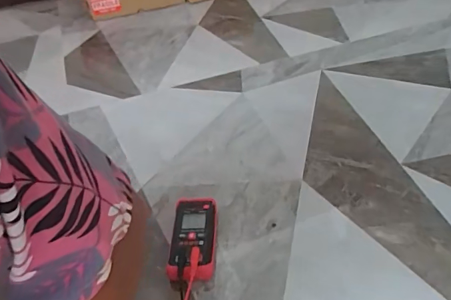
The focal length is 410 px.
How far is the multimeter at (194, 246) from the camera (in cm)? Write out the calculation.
Opposite edges: (194, 198), (188, 283)
True span ≈ 11.9 cm
Span in the image = √((194 - 188)² + (283 - 198)²) = 85 px
Depth = focal length · true span / span in the image = 410 · 11.9 / 85 = 57.4 cm
